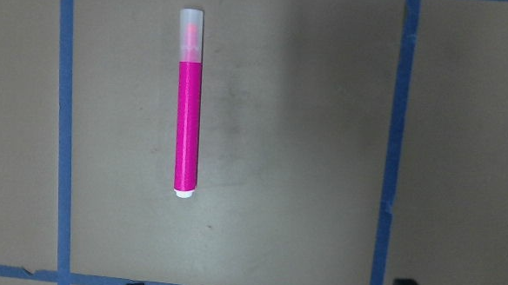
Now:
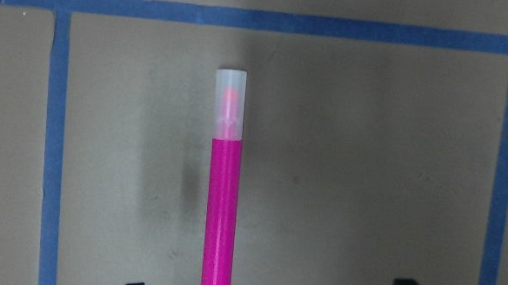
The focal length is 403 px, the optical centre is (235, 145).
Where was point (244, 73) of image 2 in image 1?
[201, 12]
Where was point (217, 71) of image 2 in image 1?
[181, 11]
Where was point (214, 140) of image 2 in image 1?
[180, 62]
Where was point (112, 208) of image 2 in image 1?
[109, 117]
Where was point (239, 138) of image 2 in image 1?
[198, 61]
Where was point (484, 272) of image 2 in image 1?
[387, 162]
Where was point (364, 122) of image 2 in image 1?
[293, 48]
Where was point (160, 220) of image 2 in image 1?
[144, 125]
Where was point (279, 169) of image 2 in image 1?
[230, 86]
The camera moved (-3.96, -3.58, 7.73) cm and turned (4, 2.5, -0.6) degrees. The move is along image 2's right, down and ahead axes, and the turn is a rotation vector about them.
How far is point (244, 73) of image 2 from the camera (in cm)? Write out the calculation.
In image 1: (201, 12)
Lens distortion: small
With the camera's turn undone = (201, 12) rotated by (-4, -2.5, 0.6) degrees = (185, 42)
Shift in x = 185 - 244 = -59 px
Pixels from centre = 185 - 235 = -50 px
Depth = (focal length * move right - pixels from centre * move ahead) / shift = (403 * (-3.96) - (-50) * 7.73) / (-59) = (-1595.88 - (-386.5)) / (-59) = -1209.38 / (-59) = 20.5 cm
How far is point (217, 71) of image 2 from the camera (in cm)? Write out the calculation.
In image 1: (181, 11)
Lens distortion: small
With the camera's turn undone = (181, 11) rotated by (-4, -2.5, 0.6) degrees = (166, 40)
Shift in x = 166 - 217 = -51 px
Pixels from centre = 166 - 235 = -69 px
Depth = (focal length * move right - pixels from centre * move ahead) / shift = (403 * (-3.96) - (-69) * 7.73) / (-51) = (-1595.88 - (-533.37)) / (-51) = -1062.51 / (-51) = 20.8 cm
